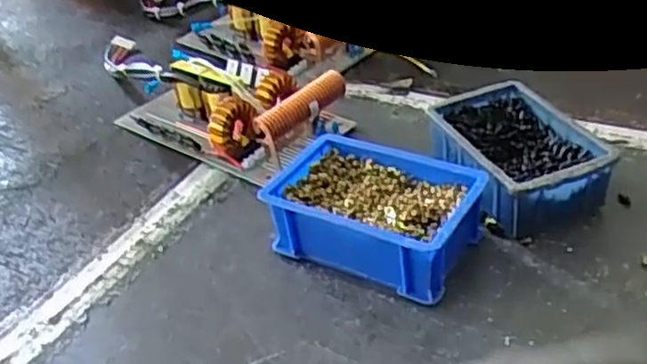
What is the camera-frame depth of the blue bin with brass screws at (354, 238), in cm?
53.0
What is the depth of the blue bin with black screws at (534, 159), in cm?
58.2
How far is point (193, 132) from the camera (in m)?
0.668
